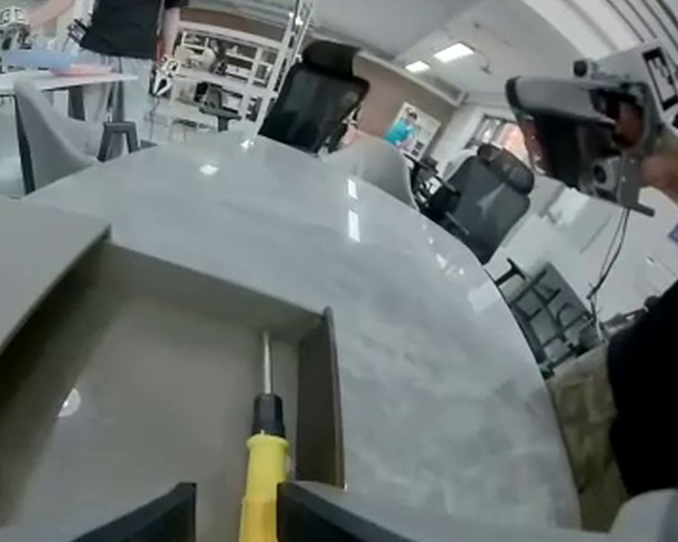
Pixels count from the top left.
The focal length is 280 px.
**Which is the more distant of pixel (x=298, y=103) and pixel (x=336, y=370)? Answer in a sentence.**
Pixel (x=298, y=103), it's more distant.

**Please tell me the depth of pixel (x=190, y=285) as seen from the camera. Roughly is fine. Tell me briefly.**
About 0.14 m from the camera.

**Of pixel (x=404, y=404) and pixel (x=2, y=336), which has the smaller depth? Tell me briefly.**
Pixel (x=2, y=336).

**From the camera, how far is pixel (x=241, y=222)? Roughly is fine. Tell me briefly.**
Depth: 0.29 m.

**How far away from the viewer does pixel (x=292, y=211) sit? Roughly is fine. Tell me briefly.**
Maybe 0.37 m.

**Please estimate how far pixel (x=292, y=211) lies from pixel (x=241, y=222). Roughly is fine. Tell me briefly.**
Somewhere around 0.10 m.

